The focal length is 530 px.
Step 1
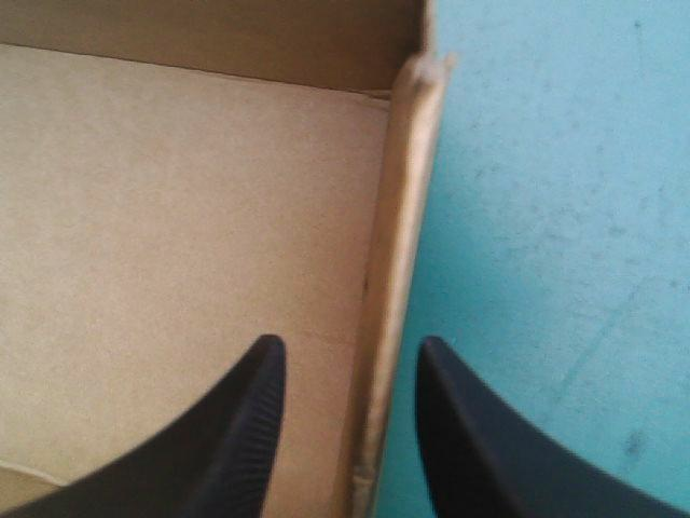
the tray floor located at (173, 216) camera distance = 0.21 m
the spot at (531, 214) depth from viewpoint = 0.19 m
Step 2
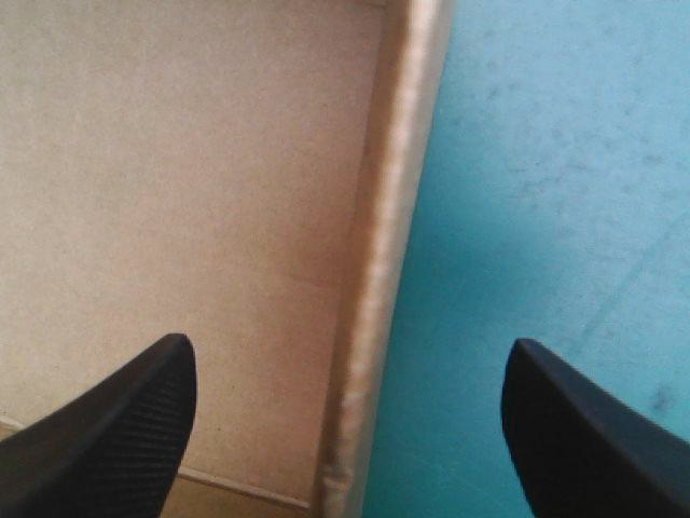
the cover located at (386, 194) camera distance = 0.17 m
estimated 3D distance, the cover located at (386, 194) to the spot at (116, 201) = 0.10 m
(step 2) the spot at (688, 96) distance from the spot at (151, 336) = 0.19 m
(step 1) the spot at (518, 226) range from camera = 0.19 m
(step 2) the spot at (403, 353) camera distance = 0.18 m
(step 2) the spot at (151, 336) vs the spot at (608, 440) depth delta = 0.12 m
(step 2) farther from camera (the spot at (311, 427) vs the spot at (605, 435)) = the spot at (311, 427)
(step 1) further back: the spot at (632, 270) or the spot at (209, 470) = the spot at (632, 270)
